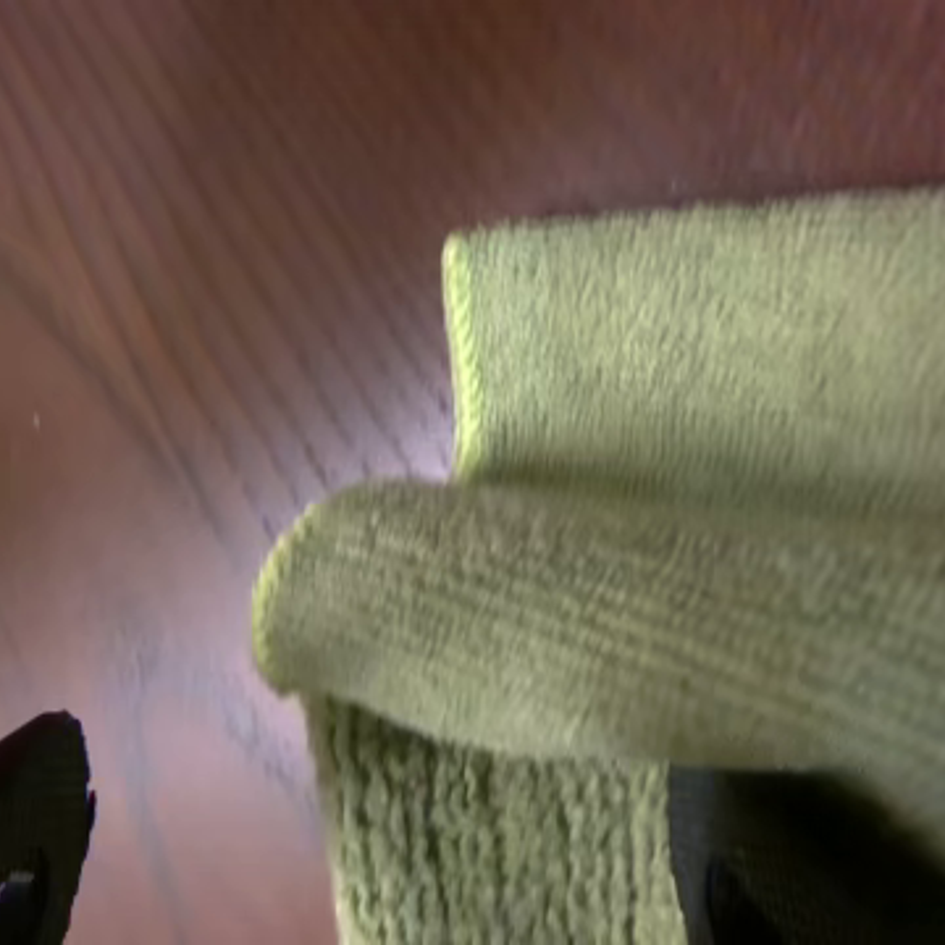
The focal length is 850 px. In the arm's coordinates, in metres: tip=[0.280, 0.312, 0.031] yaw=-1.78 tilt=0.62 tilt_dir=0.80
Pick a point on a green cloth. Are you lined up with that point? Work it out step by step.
Green cloth: at (922, 353)
Spot straight below the gripper: (516, 668)
Error right in the image ≈ 0.050 m
Error up in the image ≈ 0.047 m
Image right, in the arm's axes = (cos(yaw), sin(yaw)) = (cos(-1.78), sin(-1.78)) = (-0.208, -0.978)
Image up, in the arm's axes = (-sin(yaw), cos(yaw)) = (0.978, -0.208)
Move = error right × image right + error up × image up = 0.050 × (-0.208, -0.978) + 0.047 × (0.978, -0.208) = (0.036, -0.059) m
New position = tip + move = (0.280, 0.312) + (0.036, -0.059) = (0.316, 0.253) m
Length of the move = √(0.036² + (-0.059)²) = 0.069 m
Lined up (within 0.02 m)? 0.069 ≥ 0.02, so no
